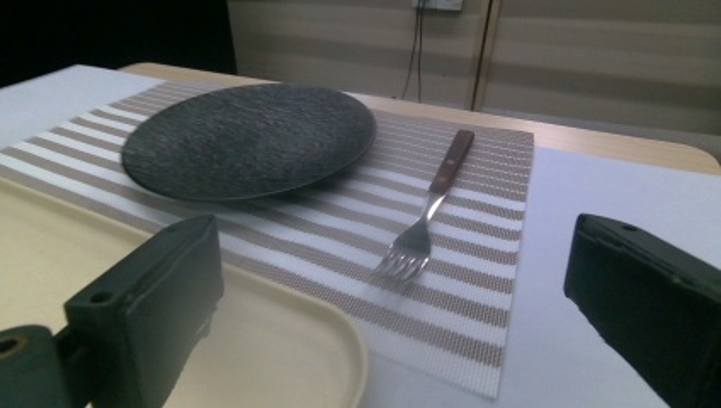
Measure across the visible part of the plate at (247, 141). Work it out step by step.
True size ≈ 19.8 cm
Edge pixels: (122, 162), (372, 121)
Apparent size = √((372 - 122)² + (162 - 121)²) = 253 px
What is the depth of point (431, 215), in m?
0.25
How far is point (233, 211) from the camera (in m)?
0.26
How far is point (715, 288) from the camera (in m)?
0.06
